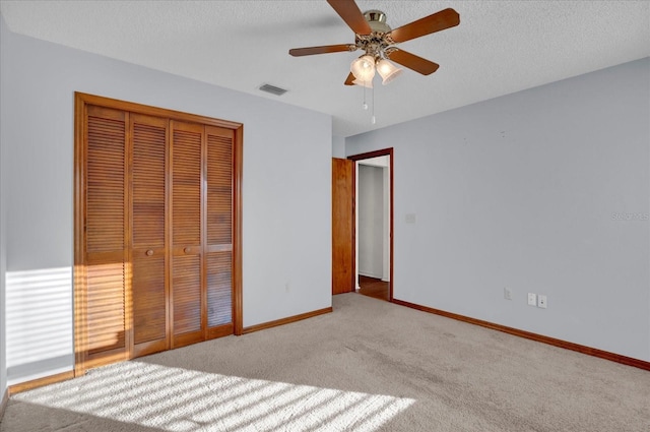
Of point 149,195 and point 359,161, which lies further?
point 359,161

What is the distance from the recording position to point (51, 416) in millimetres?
2012

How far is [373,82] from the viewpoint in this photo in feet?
10.4

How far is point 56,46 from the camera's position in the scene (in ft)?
8.06

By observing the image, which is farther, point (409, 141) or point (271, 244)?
point (409, 141)

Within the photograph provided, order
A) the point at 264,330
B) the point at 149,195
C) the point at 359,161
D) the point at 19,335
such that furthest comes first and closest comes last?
the point at 359,161 → the point at 264,330 → the point at 149,195 → the point at 19,335

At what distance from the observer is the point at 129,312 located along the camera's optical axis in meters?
2.76

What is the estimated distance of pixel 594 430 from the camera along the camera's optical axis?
190 cm

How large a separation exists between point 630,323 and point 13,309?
4777 millimetres

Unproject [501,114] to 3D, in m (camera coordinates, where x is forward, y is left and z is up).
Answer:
(3.58, -1.94, 1.12)

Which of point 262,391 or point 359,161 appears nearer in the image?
point 262,391

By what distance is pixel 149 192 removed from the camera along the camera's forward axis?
2883 millimetres

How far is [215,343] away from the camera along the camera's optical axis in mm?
3145

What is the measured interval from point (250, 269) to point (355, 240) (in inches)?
91.2

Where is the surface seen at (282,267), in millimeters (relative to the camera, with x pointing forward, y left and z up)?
(3730, 484, -594)

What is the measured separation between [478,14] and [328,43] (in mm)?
1030

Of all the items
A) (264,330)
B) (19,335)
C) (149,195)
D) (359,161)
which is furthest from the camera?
(359,161)

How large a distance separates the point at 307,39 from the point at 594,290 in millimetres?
3286

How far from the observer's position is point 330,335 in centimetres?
337

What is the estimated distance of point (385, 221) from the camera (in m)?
6.23

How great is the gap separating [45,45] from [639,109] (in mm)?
4745

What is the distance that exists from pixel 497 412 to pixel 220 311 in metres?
2.50

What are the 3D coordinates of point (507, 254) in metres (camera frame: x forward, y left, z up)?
(3.53, -1.98, -0.42)
